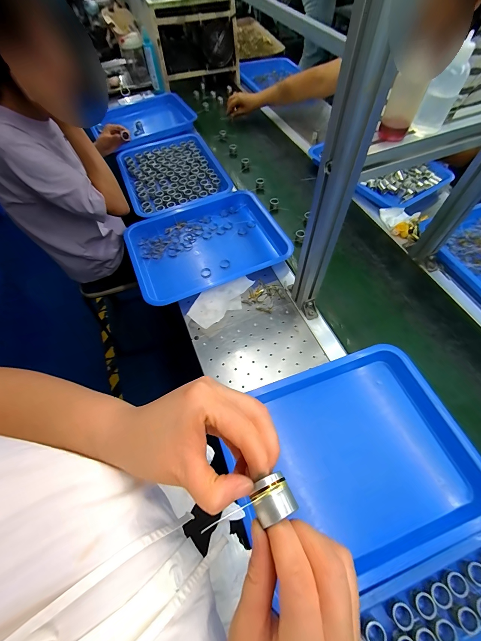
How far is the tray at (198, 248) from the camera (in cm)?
70.6
